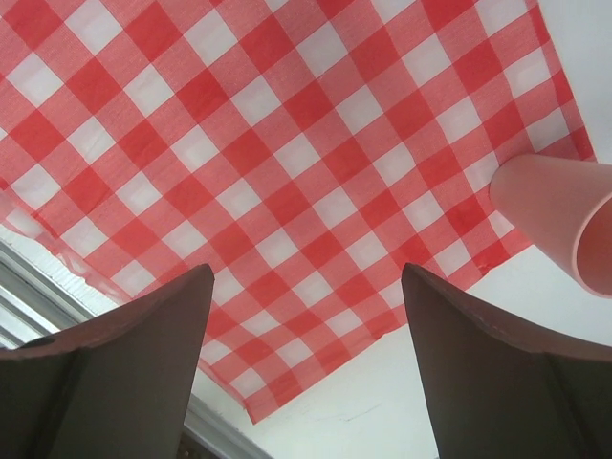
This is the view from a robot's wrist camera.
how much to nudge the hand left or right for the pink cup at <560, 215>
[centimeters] right by 17.1
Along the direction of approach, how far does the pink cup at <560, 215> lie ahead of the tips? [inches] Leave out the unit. 3.3
